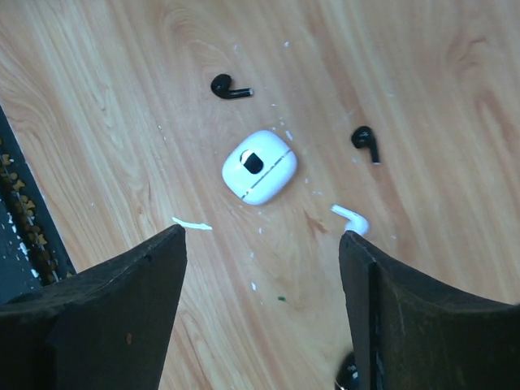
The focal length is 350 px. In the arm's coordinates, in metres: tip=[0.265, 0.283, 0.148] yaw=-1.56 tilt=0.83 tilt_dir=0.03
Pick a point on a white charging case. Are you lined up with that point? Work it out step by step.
White charging case: pixel (258, 168)
Going straight down, the gripper lands at: (274, 207)
Offset right in the picture ≈ -0.011 m
Offset up in the picture ≈ 0.031 m
Picture right, in the arm's axes = (cos(yaw), sin(yaw)) = (cos(-1.56), sin(-1.56)) = (0.011, -1.000)
Picture up, in the arm's axes = (-sin(yaw), cos(yaw)) = (1.000, 0.011)
Move = offset right * picture right + offset up * picture up = -0.011 * (0.011, -1.000) + 0.031 * (1.000, 0.011) = (0.031, 0.011) m
Goal = tip + move = (0.265, 0.283) + (0.031, 0.011) = (0.296, 0.294) m
Length of the move = sqrt(0.031^2 + 0.011^2) = 0.033 m
Lined up (within 0.02 m)? 0.033 >= 0.02, so no
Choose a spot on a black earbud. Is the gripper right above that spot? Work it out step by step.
Black earbud: pixel (220, 85)
Going straight down, the gripper lands at: (274, 207)
Offset right in the picture ≈ -0.040 m
Offset up in the picture ≈ 0.095 m
Picture right, in the arm's axes = (cos(yaw), sin(yaw)) = (cos(-1.56), sin(-1.56)) = (0.011, -1.000)
Picture up, in the arm's axes = (-sin(yaw), cos(yaw)) = (1.000, 0.011)
Move = offset right * picture right + offset up * picture up = -0.040 * (0.011, -1.000) + 0.095 * (1.000, 0.011) = (0.095, 0.041) m
Goal = tip + move = (0.265, 0.283) + (0.095, 0.041) = (0.360, 0.324) m
Length of the move = sqrt(0.095^2 + 0.041^2) = 0.103 m
Lined up (within 0.02 m)? 0.103 >= 0.02, so no
